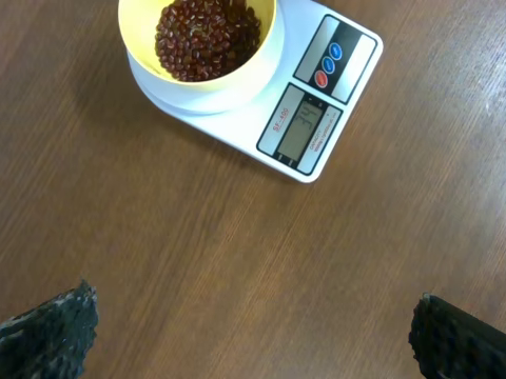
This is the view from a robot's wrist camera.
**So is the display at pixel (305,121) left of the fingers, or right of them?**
Should be right.

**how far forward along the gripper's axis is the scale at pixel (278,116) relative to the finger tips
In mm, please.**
233 mm.

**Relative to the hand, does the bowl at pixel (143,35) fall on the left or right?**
Should be left.

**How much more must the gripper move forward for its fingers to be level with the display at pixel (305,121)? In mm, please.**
Roughly 232 mm.

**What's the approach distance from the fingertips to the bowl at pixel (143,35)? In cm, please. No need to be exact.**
Around 24 cm to go.

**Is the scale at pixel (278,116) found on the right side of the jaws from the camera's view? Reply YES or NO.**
YES

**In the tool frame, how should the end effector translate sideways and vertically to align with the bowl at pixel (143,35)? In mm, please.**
The gripper should go 96 mm left and 63 mm up.

